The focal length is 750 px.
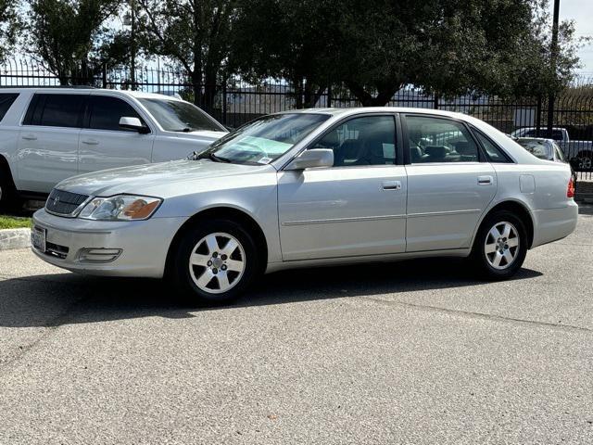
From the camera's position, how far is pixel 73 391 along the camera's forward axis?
419cm

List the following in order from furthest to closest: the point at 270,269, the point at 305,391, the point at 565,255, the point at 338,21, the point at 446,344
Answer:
1. the point at 338,21
2. the point at 565,255
3. the point at 270,269
4. the point at 446,344
5. the point at 305,391

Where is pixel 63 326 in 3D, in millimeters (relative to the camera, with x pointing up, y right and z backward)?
(-754, -1686, -5441)

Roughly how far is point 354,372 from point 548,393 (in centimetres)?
114

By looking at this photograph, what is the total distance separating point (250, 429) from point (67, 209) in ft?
9.85

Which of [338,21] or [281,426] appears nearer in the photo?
[281,426]

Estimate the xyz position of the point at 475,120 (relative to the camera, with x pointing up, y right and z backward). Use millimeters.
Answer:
(1006, 1762, -7391)

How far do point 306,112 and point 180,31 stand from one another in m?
24.2

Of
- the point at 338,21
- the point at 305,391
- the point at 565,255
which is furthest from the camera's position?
the point at 338,21

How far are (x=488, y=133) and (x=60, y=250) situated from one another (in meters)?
4.18

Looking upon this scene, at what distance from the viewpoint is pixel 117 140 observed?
1032 cm

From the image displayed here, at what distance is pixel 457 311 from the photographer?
6219 mm

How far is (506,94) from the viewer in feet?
63.3

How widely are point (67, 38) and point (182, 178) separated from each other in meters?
26.9

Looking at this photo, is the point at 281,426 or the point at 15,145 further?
the point at 15,145

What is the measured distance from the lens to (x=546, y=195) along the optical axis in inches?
296

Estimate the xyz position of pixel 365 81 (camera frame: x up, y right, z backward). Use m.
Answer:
(3.45, 1.69, -18.38)

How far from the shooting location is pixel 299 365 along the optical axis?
473 centimetres

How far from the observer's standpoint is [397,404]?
412cm

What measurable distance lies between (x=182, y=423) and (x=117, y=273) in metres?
2.21

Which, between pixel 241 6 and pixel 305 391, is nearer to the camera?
pixel 305 391

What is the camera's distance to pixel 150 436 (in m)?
3.65

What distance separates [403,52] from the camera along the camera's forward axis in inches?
690
